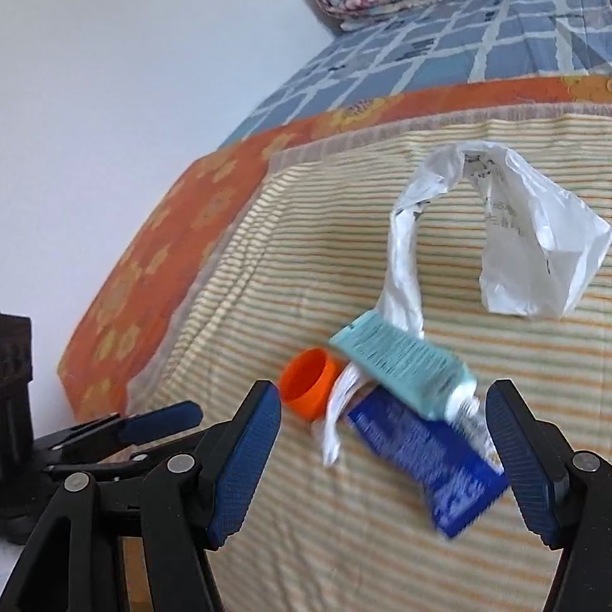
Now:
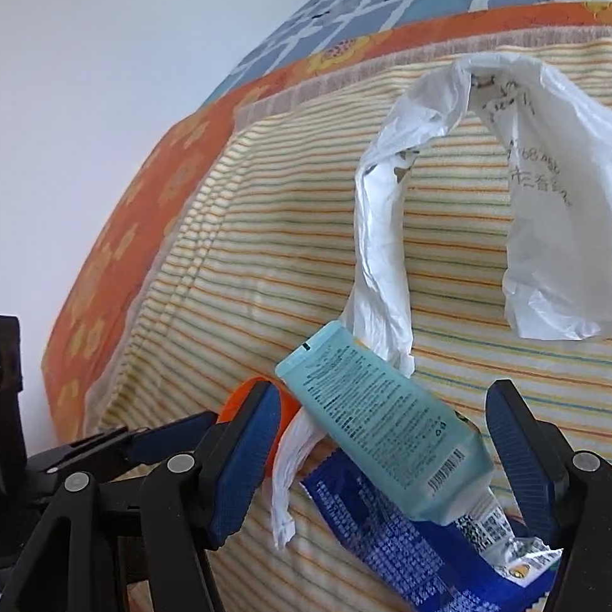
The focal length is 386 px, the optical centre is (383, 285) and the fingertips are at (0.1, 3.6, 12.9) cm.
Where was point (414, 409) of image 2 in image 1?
[426, 354]
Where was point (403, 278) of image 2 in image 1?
[417, 284]
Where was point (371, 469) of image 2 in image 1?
[399, 390]
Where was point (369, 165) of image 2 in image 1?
[398, 210]
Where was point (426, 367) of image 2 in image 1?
[431, 340]
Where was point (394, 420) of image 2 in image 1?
[414, 360]
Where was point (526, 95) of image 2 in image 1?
[497, 169]
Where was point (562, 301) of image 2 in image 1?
[516, 291]
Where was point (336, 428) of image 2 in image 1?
[376, 369]
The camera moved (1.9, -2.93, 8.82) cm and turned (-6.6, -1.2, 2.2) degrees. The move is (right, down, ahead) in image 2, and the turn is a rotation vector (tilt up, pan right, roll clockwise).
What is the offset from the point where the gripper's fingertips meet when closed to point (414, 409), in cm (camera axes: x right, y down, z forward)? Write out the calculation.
In image 1: (426, 354)
Lens distortion: small
Corrected for the turn = (426, 354) rotated by (6.6, 1.2, -2.2) degrees = (435, 307)
Parallax in y = 307 - 409 = -102 px
Pixels from centre = 307 - 285 = 22 px
Depth = (focal length × move down - pixels from centre × move ahead) / parallax = (386 × (-2.93) - 22 × 8.82) / (-102) = (-1130.98 - 194.04) / (-102) = -1325.02 / (-102) = 13.0 cm
Right of the camera ≈ 1.1 cm
Down from the camera ≈ 4.3 cm
Offset = (right, down, depth) - fingertips = (1.1, 4.3, 13.0) - (0.1, 3.6, 12.9) = (1.0, 0.7, 0.1) cm
Would the fingertips close on that exact spot? yes
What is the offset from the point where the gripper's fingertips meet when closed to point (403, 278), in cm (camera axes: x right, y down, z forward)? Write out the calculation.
In image 1: (417, 284)
Lens distortion: small
Corrected for the turn = (417, 284) rotated by (6.6, 1.2, -2.2) degrees = (425, 238)
Parallax in y = 238 - 278 = -40 px
Pixels from centre = 238 - 285 = -47 px
Depth = (focal length × move down - pixels from centre × move ahead) / parallax = (386 × (-2.93) - (-47) × 8.82) / (-40) = (-1130.98 - (-414.54)) / (-40) = -716.44 / (-40) = 17.9 cm
Right of the camera = (x - centre x) × depth / focal length = (403 - 383) × 17.9 / 386 = 0.9 cm
Down from the camera = (y - centre y) × depth / focal length = (278 - 285) × 17.9 / 386 = -0.3 cm
Offset = (right, down, depth) - fingertips = (0.9, -0.3, 17.9) - (0.1, 3.6, 12.9) = (0.8, -3.9, 5.0) cm
Would the fingertips close on that exact spot? no
